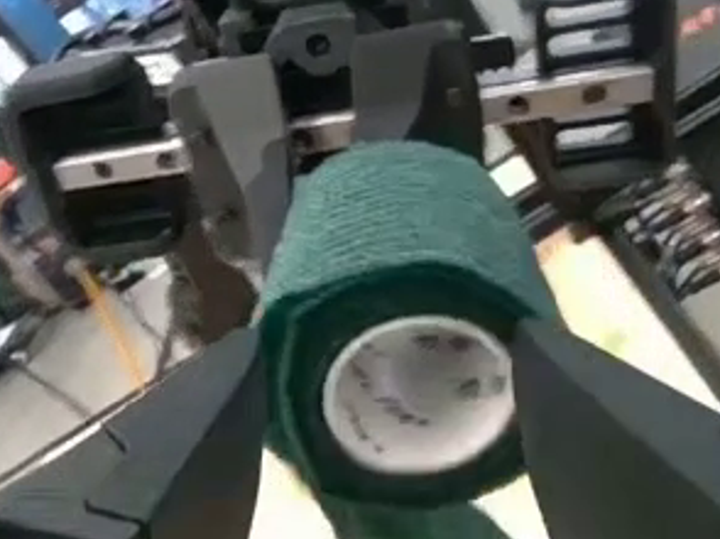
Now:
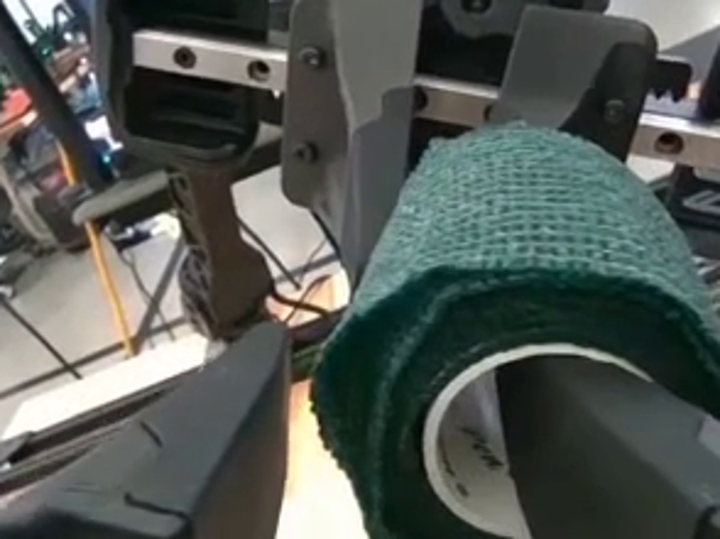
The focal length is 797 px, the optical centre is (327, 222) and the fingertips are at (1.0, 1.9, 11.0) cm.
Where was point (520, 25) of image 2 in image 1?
[352, 56]
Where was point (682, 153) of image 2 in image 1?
[530, 110]
